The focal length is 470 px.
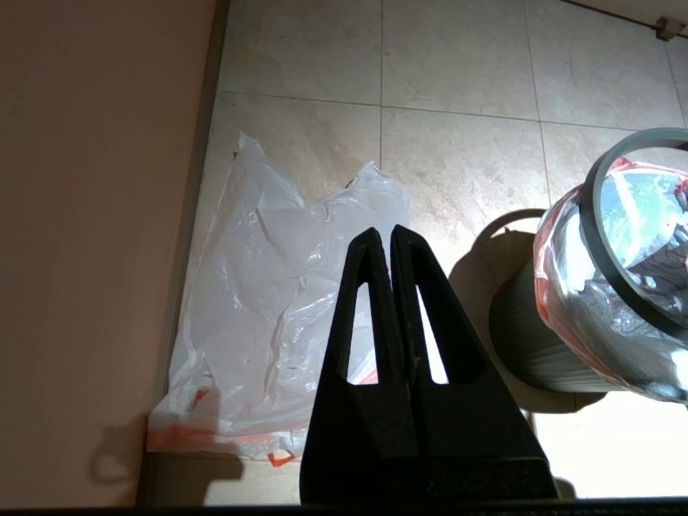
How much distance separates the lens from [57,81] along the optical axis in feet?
0.994

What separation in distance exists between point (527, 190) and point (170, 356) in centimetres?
64.5

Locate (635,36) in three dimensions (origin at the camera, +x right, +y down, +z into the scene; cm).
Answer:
(62.4, -47.4, 100.6)

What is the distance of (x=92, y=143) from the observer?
359 mm

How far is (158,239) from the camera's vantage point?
0.534 meters

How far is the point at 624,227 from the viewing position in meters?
0.506

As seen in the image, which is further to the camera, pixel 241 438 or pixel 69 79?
pixel 241 438

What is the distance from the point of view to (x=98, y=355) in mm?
395

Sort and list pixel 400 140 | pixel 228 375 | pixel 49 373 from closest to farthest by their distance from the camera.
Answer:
pixel 49 373
pixel 228 375
pixel 400 140

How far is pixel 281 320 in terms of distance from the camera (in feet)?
1.719

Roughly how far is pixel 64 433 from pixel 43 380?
2.49 inches

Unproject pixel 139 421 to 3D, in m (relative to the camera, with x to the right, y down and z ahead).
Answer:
(-0.228, 0.182, 0.514)

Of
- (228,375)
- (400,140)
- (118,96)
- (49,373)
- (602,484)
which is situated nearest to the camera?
(49,373)

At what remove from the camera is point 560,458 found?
2.256ft

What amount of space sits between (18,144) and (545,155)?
0.827 m

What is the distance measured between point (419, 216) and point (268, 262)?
0.335 metres

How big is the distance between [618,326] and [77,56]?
51.0 centimetres

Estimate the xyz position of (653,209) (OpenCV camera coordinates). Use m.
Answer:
(0.342, -0.053, 0.518)

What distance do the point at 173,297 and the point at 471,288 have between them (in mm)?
453

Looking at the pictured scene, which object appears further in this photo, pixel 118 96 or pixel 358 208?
pixel 358 208

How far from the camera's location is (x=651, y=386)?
0.441 metres

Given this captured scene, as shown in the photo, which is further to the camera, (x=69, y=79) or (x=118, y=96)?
(x=118, y=96)

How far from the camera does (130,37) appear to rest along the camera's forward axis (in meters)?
0.427
